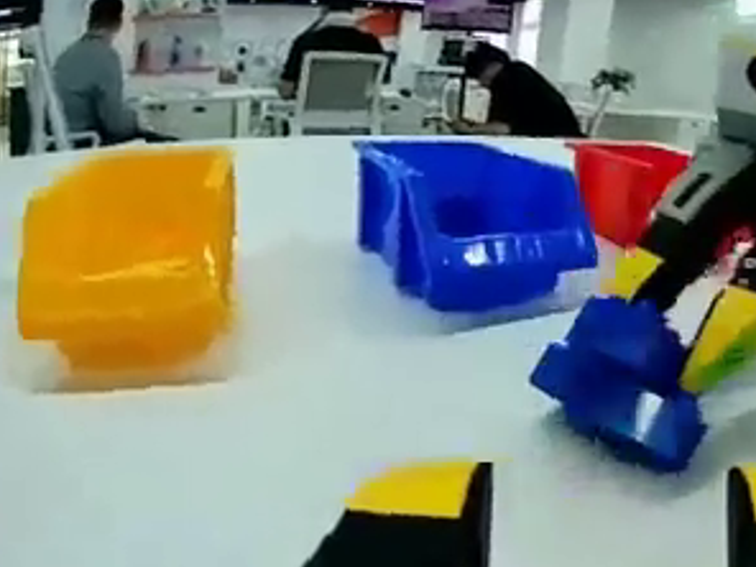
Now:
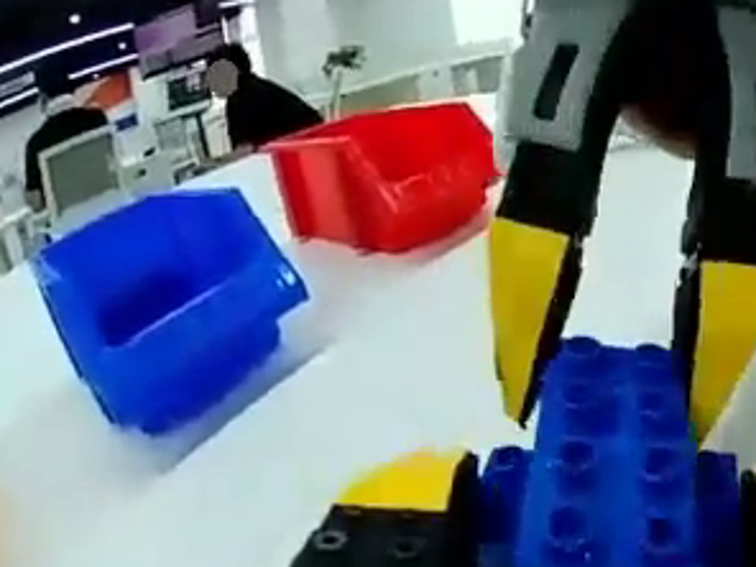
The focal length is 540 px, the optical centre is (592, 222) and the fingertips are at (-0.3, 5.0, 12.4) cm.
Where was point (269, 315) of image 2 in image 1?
[558, 267]
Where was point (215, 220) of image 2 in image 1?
[538, 184]
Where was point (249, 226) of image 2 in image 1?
[571, 199]
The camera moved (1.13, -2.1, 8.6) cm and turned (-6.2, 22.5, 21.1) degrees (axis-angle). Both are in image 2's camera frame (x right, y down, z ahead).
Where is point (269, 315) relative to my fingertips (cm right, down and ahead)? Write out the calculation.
In image 1: (558, 267)
Lens distortion: too large to triangulate
Depth ≈ 20.5 cm
Right of the camera ≈ -14.2 cm
Down from the camera ≈ 4.1 cm
From the fingertips = (right, down, depth) − fingertips = (-14.2, 4.1, 20.5) − (-0.3, 5.0, 12.4) = (-13.9, -0.9, 8.1) cm
Between the fingers? no
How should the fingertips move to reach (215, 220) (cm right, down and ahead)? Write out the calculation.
In image 1: (538, 184)
Lens distortion: too large to triangulate
Depth ≈ 23.3 cm
Right of the camera ≈ -19.8 cm
Down from the camera ≈ -0.1 cm
From the fingertips = (right, down, depth) − fingertips = (-19.8, -0.1, 23.3) − (-0.3, 5.0, 12.4) = (-19.5, -5.1, 10.9) cm
Between the fingers? no
